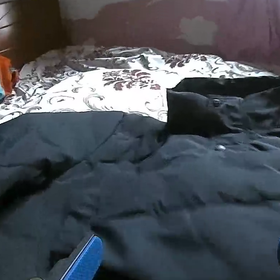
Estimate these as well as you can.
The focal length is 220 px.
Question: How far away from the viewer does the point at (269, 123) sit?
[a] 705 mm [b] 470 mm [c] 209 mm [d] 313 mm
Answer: d

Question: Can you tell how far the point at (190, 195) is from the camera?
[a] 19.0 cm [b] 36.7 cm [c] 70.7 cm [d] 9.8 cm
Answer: a

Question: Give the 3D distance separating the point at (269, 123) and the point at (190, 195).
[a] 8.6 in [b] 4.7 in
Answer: a

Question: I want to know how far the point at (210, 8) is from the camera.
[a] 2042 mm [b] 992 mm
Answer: b

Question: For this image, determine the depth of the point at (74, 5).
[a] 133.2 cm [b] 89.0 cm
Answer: a

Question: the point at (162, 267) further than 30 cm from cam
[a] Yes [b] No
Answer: b

